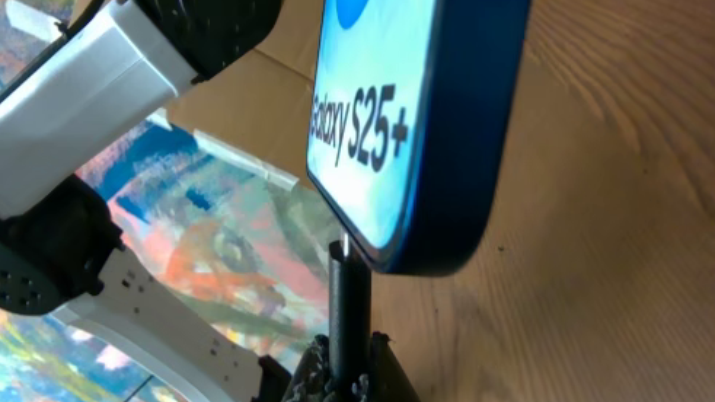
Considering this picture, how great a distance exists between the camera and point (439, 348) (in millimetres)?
492

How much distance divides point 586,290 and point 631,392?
8.2cm

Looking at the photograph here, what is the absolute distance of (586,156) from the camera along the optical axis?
42.7 centimetres

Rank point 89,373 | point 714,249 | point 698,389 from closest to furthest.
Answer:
point 698,389 → point 714,249 → point 89,373

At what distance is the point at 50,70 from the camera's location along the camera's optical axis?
0.240 m

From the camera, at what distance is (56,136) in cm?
26.0

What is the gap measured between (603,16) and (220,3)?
43.1 centimetres

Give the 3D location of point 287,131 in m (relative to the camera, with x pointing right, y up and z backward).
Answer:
(-0.140, 0.138, -0.938)

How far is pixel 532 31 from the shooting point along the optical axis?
612mm

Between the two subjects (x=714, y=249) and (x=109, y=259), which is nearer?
(x=714, y=249)

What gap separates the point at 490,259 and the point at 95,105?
0.379 metres

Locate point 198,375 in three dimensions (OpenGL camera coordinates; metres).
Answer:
(-0.143, -0.156, -0.414)

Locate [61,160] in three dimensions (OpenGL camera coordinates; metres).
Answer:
(-0.178, 0.024, -0.274)

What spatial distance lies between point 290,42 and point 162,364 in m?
0.623

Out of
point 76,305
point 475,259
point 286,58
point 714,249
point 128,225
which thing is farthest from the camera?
point 128,225

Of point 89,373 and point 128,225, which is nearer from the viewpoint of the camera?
point 128,225

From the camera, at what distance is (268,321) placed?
4.053 feet

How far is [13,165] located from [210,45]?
0.150m

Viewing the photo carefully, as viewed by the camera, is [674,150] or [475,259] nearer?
[674,150]

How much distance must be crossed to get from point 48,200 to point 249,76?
0.598m

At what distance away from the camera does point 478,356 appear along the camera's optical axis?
0.435 metres

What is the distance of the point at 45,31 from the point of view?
845 millimetres

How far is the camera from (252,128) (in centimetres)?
93.1
